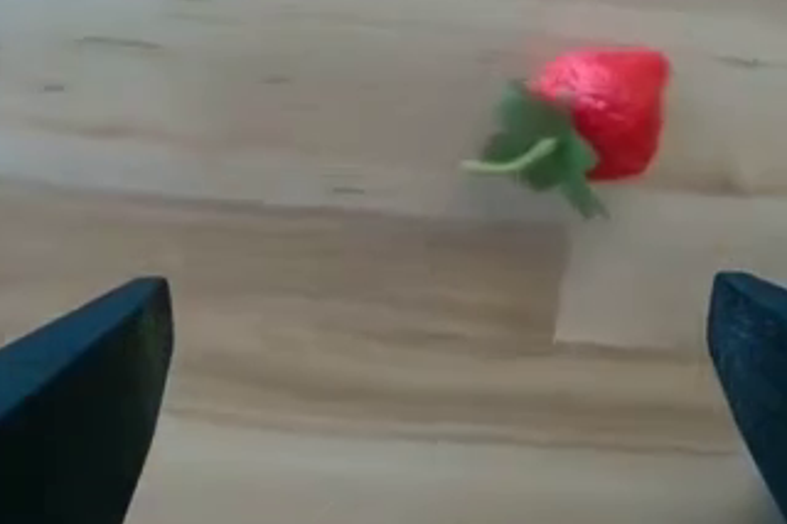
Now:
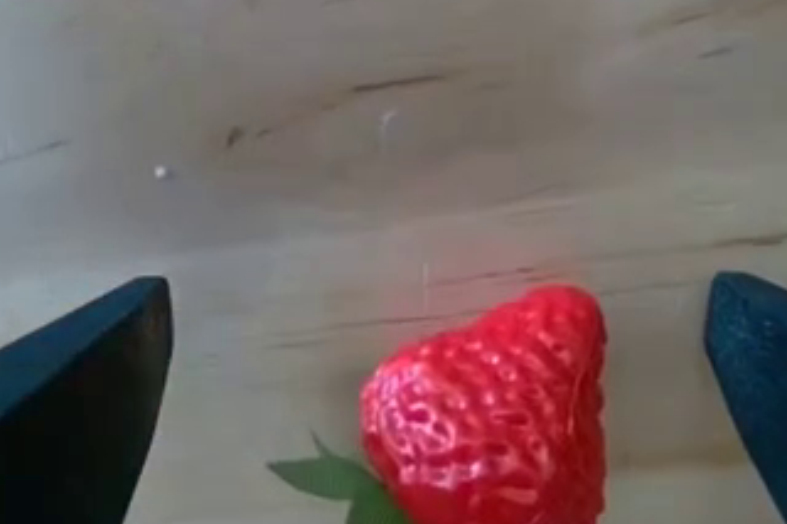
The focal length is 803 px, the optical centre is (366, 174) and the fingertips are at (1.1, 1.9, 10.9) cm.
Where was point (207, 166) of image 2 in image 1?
out of view
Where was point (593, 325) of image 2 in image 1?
[664, 73]
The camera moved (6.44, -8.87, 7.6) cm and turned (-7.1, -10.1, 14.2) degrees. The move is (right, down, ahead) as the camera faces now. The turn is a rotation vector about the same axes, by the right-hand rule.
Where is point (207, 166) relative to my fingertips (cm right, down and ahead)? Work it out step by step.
Match in image 1: out of view, so can't triangulate
Depth by eye ≈ 10.4 cm
Right of the camera = (x − centre x) × depth / focal length = (207 − 366) × 10.4 / 803 = -2.1 cm
Down from the camera = (y − centre y) × depth / focal length = (166 − 174) × 10.4 / 803 = -0.1 cm
From the fingertips = (right, down, depth) − fingertips = (-2.1, -0.1, 10.4) − (1.1, 1.9, 10.9) = (-3.2, -2.0, -0.5) cm
Between the fingers? no
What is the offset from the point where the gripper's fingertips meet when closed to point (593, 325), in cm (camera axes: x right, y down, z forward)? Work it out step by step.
Match in image 1: (664, 73)
Lens distortion: small
With the camera's turn undone = (664, 73) rotated by (7.1, 10.1, -14.2) degrees = (797, -141)
Disparity in y = -141 − 325 = -466 px
Pixels from centre = -141 − 174 = -315 px
Depth = (focal length × move down − pixels from centre × move ahead) / disparity = (803 × (-8.87) − (-315) × 7.6) / (-466) = (-7122.61 − (-2394)) / (-466) = -4728.61 / (-466) = 10.1 cm
Right of the camera = (x − centre x) × depth / focal length = (593 − 366) × 10.1 / 803 = 2.9 cm
Down from the camera = (y − centre y) × depth / focal length = (325 − 174) × 10.1 / 803 = 1.9 cm
From the fingertips = (right, down, depth) − fingertips = (2.9, 1.9, 10.1) − (1.1, 1.9, 10.9) = (1.8, 0.0, -0.8) cm
Between the fingers? yes
